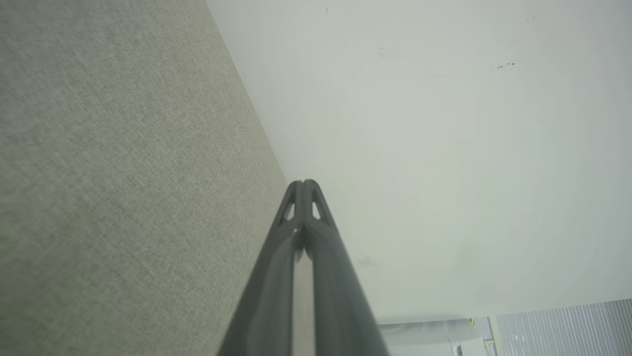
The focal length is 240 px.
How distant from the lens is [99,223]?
0.13 metres

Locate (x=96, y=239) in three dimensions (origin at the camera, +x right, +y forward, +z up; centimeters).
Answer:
(-11.9, 12.7, -3.7)

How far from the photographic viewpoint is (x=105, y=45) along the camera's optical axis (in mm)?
146

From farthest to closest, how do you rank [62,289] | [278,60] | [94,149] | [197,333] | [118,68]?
1. [278,60]
2. [197,333]
3. [118,68]
4. [94,149]
5. [62,289]

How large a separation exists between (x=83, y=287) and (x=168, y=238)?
0.05 meters

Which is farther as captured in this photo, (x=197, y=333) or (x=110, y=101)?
(x=197, y=333)

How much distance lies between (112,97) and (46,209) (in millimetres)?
74

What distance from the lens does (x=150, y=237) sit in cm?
15.6

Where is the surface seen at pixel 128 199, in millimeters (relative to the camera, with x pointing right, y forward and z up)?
(-115, 146, -17)

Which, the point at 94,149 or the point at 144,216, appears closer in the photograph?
the point at 94,149

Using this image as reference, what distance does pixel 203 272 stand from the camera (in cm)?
19.1

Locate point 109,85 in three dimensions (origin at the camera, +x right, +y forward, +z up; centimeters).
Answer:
(-12.8, 14.6, 5.3)

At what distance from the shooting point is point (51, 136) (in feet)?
0.37

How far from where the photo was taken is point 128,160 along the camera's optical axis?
150mm

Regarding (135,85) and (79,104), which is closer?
(79,104)

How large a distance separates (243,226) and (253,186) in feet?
0.17

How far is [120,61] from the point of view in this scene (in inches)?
6.09

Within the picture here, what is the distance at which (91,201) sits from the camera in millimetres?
127

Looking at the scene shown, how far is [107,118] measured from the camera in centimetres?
14.2

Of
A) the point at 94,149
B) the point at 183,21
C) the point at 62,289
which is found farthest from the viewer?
the point at 183,21

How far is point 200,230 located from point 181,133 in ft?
0.26

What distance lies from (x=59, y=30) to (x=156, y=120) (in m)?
0.07

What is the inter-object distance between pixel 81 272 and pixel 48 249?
0.02m
